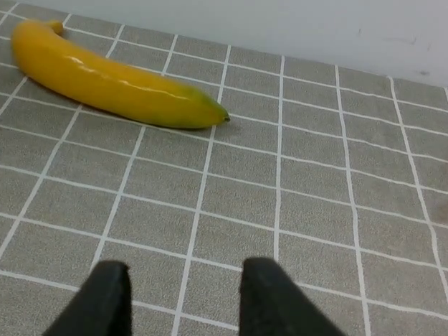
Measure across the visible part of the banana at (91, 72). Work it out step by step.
Real size ≈ 16.7 cm
Edge pixels: (11, 34), (203, 127)
Apparent size = √((203 - 11)² + (127 - 34)²) = 213 px
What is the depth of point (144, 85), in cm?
45.9
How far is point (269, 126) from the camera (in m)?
0.495
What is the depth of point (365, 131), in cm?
50.5
